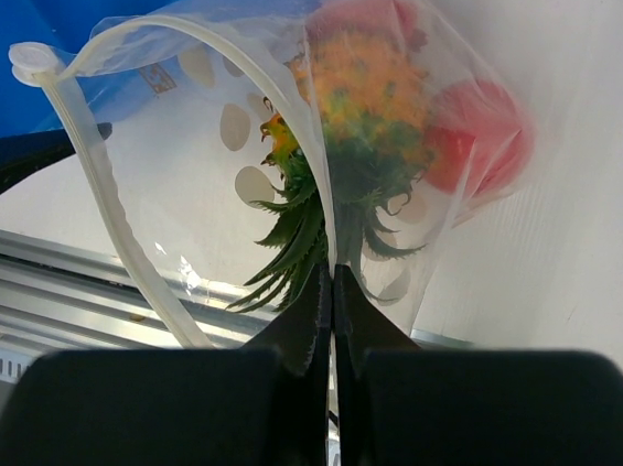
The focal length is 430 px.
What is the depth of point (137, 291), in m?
0.422
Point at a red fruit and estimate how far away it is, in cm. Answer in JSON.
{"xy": [481, 130], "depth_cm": 32.4}
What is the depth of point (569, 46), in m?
0.323
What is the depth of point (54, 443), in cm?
3.0
